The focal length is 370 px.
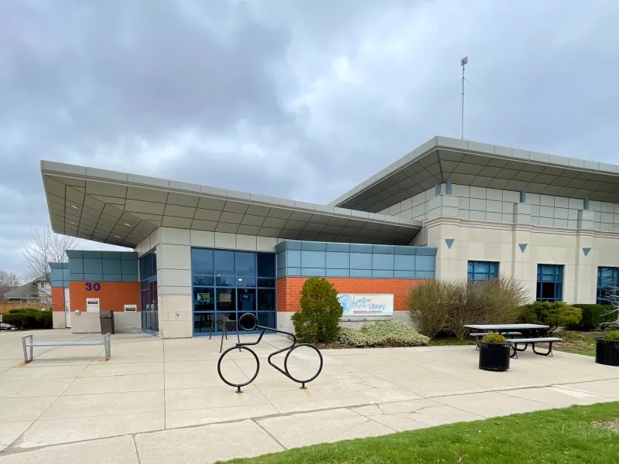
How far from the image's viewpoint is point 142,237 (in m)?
17.2

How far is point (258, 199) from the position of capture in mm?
13969

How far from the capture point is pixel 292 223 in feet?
50.8

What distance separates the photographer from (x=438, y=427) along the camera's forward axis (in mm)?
4812

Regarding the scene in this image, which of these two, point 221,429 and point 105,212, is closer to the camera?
point 221,429

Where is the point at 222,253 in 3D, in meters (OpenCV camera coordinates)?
(-3.60, 0.88, 15.25)

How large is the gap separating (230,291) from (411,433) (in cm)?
1168

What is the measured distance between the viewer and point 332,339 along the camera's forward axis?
12.4 metres

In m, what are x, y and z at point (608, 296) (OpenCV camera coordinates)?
(15.10, 3.26, 18.62)

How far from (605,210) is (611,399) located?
57.4ft

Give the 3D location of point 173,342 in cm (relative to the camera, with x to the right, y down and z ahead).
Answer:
(-482, 391, 1309)

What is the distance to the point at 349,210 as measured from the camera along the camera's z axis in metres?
15.8

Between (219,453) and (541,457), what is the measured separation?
3444 millimetres

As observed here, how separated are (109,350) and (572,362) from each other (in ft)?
41.2

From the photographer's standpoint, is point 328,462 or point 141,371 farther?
point 141,371

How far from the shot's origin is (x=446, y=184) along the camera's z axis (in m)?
16.3

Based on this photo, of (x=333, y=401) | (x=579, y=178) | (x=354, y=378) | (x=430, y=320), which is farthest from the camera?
(x=579, y=178)

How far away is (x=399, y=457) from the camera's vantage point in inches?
149

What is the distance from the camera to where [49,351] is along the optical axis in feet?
36.6

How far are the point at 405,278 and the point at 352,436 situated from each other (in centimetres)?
1181

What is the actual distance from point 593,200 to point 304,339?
17543 mm

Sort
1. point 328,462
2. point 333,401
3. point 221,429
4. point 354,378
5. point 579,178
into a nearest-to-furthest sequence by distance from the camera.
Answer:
point 328,462
point 221,429
point 333,401
point 354,378
point 579,178

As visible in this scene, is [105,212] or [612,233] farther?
[612,233]
